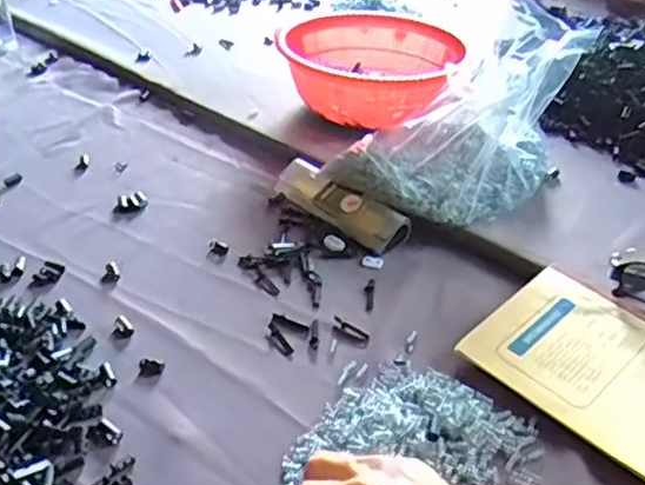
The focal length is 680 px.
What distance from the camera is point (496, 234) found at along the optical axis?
0.661m

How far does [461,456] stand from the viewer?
46.0 cm

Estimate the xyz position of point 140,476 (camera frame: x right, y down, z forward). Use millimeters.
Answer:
(-119, 153, 444)

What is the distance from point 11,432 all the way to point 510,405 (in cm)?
34.8

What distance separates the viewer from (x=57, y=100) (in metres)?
0.930

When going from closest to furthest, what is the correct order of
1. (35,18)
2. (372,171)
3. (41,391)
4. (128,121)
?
(41,391) < (372,171) < (128,121) < (35,18)

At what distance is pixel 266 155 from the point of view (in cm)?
80.1

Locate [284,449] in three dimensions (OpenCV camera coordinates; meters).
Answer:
(-0.026, 0.142, 0.468)

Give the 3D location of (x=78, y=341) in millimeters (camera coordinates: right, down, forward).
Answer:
(-195, 79, 536)

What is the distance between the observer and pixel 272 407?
0.496 m

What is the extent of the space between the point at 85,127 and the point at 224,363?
0.464 m

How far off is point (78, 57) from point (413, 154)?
597 mm

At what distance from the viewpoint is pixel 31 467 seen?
0.439 m

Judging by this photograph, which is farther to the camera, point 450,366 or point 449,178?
point 449,178

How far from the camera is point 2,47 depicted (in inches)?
42.20

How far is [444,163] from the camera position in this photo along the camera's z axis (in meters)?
0.711

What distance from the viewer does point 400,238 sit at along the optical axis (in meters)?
0.662

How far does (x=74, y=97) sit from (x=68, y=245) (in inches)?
14.47

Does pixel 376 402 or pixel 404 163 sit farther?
pixel 404 163

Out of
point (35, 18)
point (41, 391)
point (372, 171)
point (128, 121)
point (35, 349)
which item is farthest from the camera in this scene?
point (35, 18)

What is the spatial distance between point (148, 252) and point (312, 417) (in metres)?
0.258

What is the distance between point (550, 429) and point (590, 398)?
0.135ft
